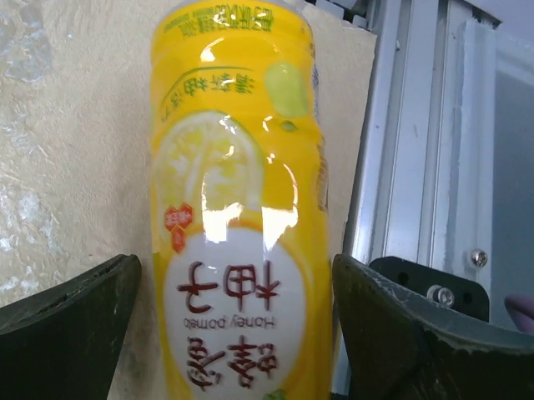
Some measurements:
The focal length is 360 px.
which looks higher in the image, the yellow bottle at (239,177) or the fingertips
the yellow bottle at (239,177)
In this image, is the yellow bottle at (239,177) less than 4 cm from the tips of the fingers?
nope
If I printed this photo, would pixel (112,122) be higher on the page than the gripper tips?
yep
